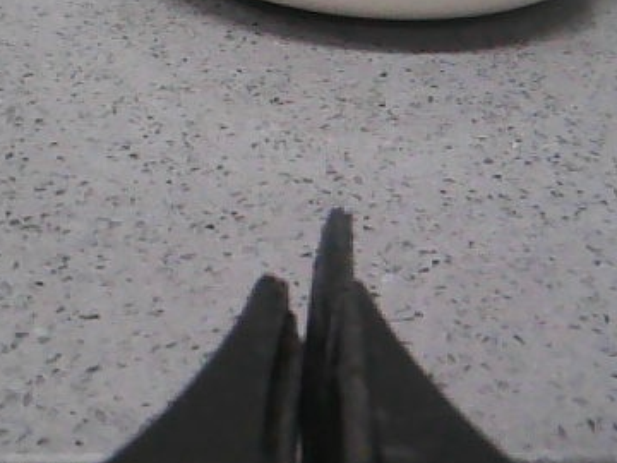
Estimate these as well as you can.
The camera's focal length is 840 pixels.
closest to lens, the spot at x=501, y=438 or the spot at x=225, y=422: spot at x=225, y=422
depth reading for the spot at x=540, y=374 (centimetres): 17.7
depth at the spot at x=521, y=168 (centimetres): 23.5
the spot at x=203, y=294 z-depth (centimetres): 18.9
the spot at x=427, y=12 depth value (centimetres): 28.5
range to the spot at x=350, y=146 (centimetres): 23.9
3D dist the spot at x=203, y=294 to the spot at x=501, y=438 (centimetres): 7.0
